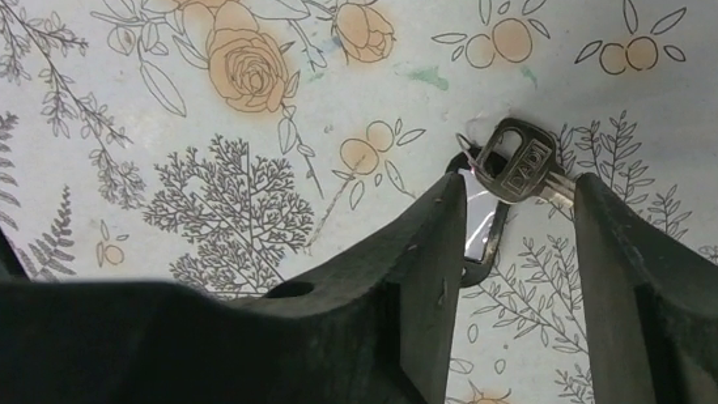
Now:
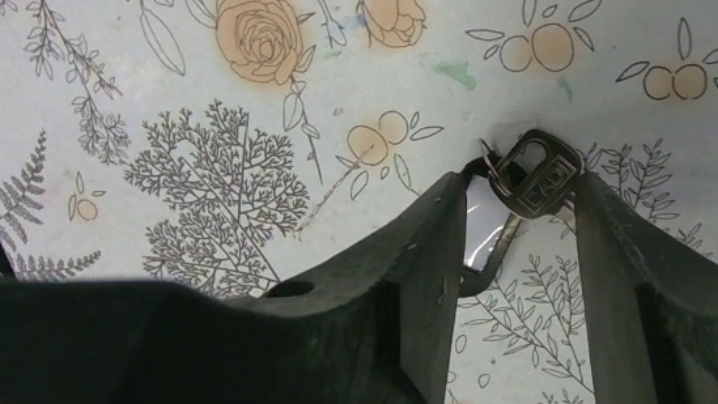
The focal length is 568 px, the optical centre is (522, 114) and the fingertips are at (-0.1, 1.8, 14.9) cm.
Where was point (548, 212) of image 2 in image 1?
[532, 194]
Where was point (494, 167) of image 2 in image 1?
[475, 158]
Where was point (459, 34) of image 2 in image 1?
[426, 41]
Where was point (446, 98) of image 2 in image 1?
[424, 102]
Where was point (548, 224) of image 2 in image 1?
[535, 206]
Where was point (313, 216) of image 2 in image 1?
[319, 230]
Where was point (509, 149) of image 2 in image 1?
[487, 140]
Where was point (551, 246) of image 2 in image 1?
[541, 227]
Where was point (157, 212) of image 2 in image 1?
[177, 247]
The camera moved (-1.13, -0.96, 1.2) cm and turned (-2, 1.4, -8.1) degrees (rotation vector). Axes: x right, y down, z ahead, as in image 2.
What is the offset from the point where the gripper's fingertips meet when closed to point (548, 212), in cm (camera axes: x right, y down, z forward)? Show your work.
Match in image 1: (532, 194)
Lens distortion: small
Without the rotation = (532, 194) rotated by (2, -1.4, 8.1) degrees = (508, 174)
Shift in x = 508 − 548 = -40 px
Pixels from centre = 508 − 522 = -14 px
Depth = (focal length × move right − pixels from centre × move ahead) ÷ shift = (568 × (-1.13) − (-14) × 1.2) ÷ (-40) = (-641.84 − (-16.8)) ÷ (-40) = -625.04 ÷ (-40) = 15.6 cm
Right of the camera = (x − centre x) × depth ÷ focal length = (548 − 522) × 15.6 ÷ 568 = 0.7 cm
Down from the camera = (y − centre y) × depth ÷ focal length = (212 − 114) × 15.6 ÷ 568 = 2.7 cm
From the fingertips = (right, down, depth) − fingertips = (0.7, 2.7, 15.6) − (-0.1, 1.8, 14.9) = (0.8, 0.9, 0.7) cm
Would the fingertips close on that exact spot? maybe
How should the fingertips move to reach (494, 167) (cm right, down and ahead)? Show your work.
Match in image 1: (475, 158)
Lens distortion: small
Without the rotation = (475, 158) rotated by (2, -1.4, 8.1) degrees = (457, 130)
Shift in x = 457 − 494 = -37 px
Pixels from centre = 457 − 522 = -65 px
Depth = (focal length × move right − pixels from centre × move ahead) ÷ shift = (568 × (-1.13) − (-65) × 1.2) ÷ (-37) = (-641.84 − (-78)) ÷ (-37) = -563.84 ÷ (-37) = 15.2 cm
Right of the camera = (x − centre x) × depth ÷ focal length = (494 − 522) × 15.2 ÷ 568 = -0.7 cm
Down from the camera = (y − centre y) × depth ÷ focal length = (167 − 114) × 15.2 ÷ 568 = 1.4 cm
From the fingertips = (right, down, depth) − fingertips = (-0.7, 1.4, 15.2) − (-0.1, 1.8, 14.9) = (-0.6, -0.4, 0.3) cm
Would the fingertips close on that exact spot? yes
